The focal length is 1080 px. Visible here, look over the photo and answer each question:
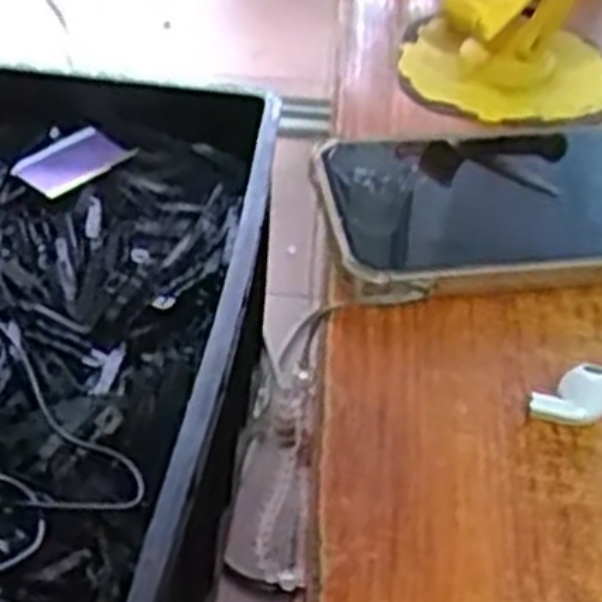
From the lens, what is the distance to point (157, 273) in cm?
86.8

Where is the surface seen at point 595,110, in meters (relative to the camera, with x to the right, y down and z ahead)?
(0.122, -0.078, 0.449)

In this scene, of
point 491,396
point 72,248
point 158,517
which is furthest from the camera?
point 72,248

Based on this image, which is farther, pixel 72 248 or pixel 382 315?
pixel 72 248

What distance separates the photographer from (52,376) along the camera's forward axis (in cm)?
78.3

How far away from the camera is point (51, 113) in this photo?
1.012 metres

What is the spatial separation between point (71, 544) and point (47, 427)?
0.088m

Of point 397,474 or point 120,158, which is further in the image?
point 120,158

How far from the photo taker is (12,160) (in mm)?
980

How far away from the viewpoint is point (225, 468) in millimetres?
1055

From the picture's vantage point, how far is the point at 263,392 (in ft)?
3.716

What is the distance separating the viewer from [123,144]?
0.998 metres

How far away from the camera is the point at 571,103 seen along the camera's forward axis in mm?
444

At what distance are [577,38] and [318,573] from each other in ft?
1.031

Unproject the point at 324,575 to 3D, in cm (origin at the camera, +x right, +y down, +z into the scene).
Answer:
(0.6, 6.9, 27.0)

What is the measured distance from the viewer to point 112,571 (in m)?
0.664

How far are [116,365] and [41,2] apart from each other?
1083mm

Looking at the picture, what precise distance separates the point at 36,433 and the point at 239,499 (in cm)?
34.3

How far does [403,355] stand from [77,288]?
1.850 ft

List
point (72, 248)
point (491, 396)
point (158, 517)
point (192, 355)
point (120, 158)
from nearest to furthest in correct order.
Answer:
point (491, 396), point (158, 517), point (192, 355), point (72, 248), point (120, 158)

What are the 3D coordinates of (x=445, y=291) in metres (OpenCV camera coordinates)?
(0.046, -0.003, 0.349)

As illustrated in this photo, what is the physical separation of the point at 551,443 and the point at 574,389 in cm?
1.7

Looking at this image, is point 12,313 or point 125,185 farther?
point 125,185
